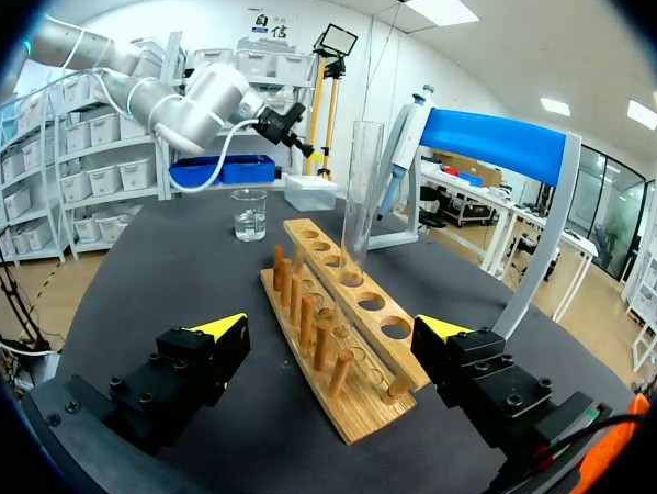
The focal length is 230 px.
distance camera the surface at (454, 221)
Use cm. The surface at (454, 221) sits about 302.7 cm away.
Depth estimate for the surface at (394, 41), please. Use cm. It's about 199.4 cm away.
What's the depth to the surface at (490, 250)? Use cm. Around 150.4 cm.
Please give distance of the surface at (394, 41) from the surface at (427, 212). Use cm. Approximately 230.0 cm.
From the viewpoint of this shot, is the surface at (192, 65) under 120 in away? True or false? True.
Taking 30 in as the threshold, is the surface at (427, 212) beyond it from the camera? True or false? True.
